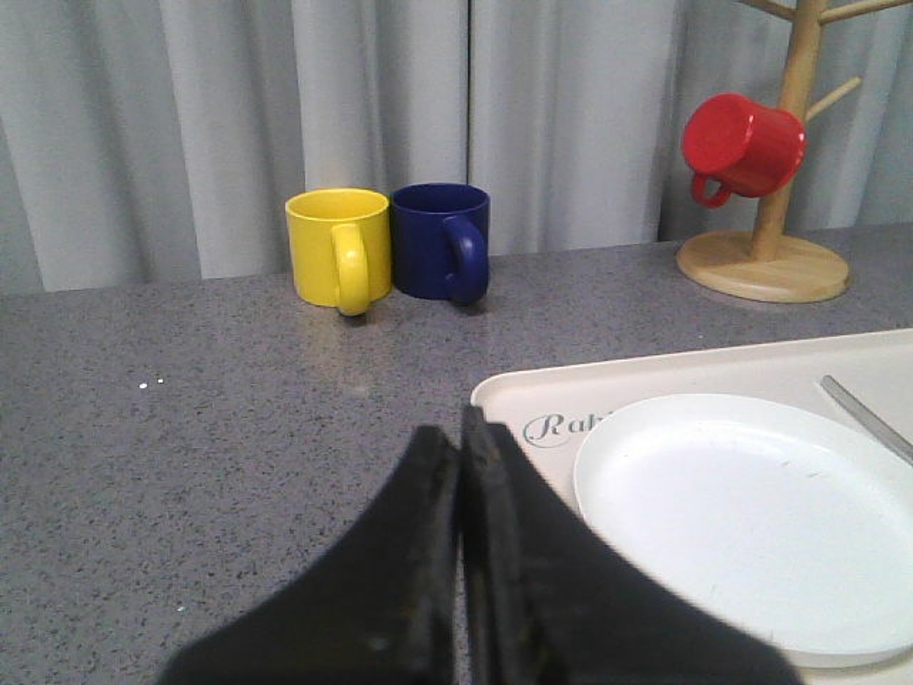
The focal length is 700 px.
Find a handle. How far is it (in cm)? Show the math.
Pixel: (353, 296)
Opposite edges: (347, 225), (354, 314)
Size in the image = √((354 - 347)² + (314 - 225)²) = 89 px
Real size ≈ 7.2 cm
Depth = focal length · real size / size in the image = 700 · 7.2 / 89 = 56.6 cm
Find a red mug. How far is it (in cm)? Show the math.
Pixel: (743, 143)
Opposite edges: (685, 157), (804, 132)
Size in the image = √((804 - 685)² + (157 - 132)²) = 122 px
Real size ≈ 9.3 cm
Depth = focal length · real size / size in the image = 700 · 9.3 / 122 = 53.4 cm
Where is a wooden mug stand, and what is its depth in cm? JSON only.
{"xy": [765, 264], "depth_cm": 64.6}
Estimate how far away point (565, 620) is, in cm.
6.3
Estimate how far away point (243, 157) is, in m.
0.625
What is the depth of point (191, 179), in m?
0.617
